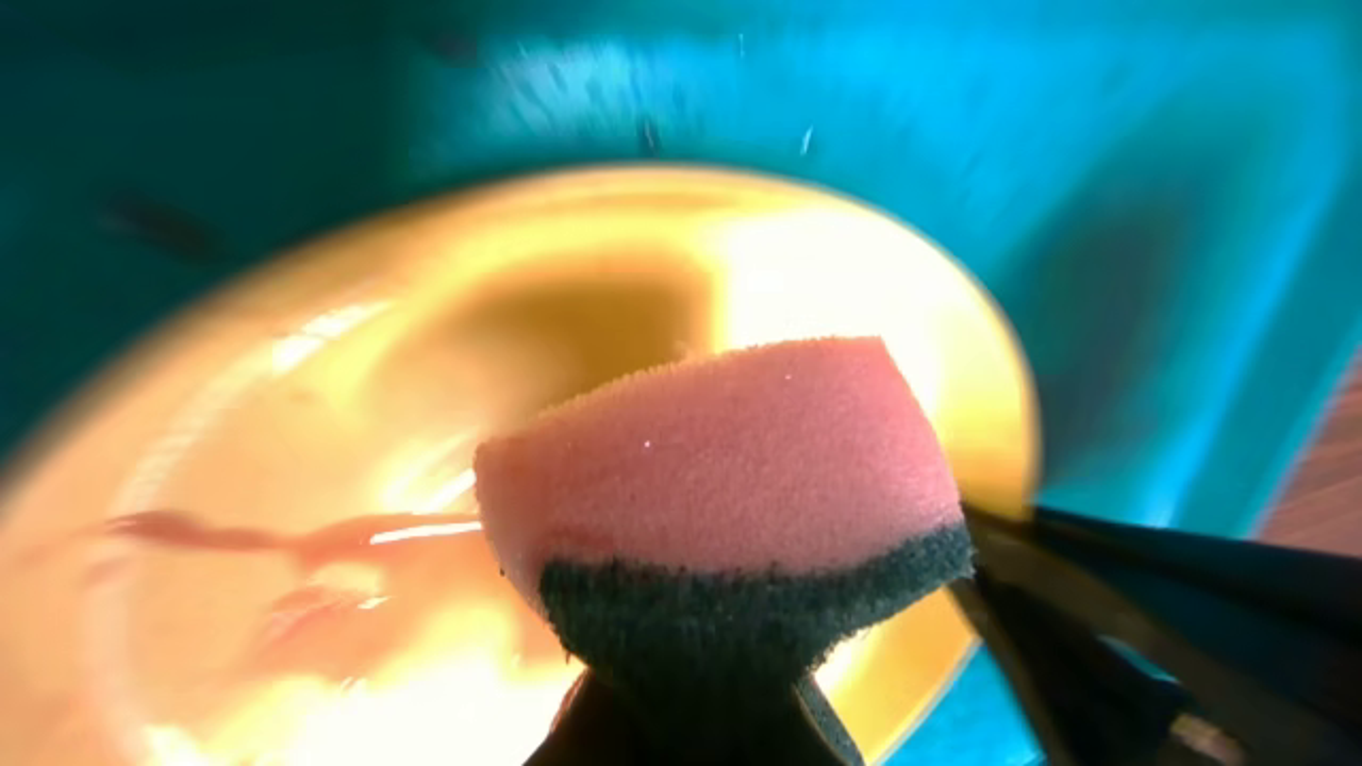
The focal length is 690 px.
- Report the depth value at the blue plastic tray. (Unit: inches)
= 5.8
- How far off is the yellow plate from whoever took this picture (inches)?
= 4.1
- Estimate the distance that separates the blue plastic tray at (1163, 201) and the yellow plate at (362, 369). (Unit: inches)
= 6.4
